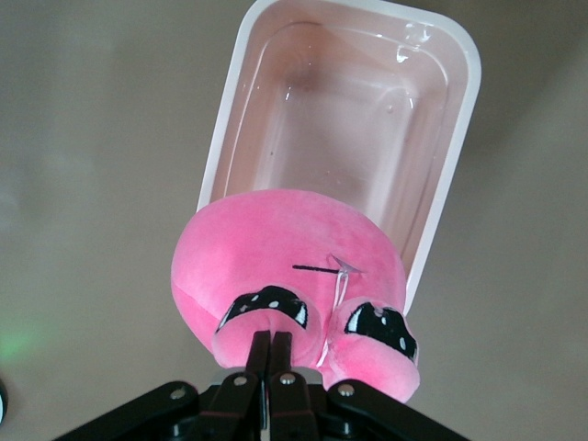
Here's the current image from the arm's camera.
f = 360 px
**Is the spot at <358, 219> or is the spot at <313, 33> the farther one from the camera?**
the spot at <313, 33>

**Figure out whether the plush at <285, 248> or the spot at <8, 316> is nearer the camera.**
the plush at <285, 248>

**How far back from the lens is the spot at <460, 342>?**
roughly 19.6 inches

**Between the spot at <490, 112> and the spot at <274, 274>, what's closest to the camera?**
the spot at <274, 274>

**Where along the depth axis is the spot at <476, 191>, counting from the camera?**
roughly 18.5 inches

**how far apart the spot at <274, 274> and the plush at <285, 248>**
roughly 0.7 inches

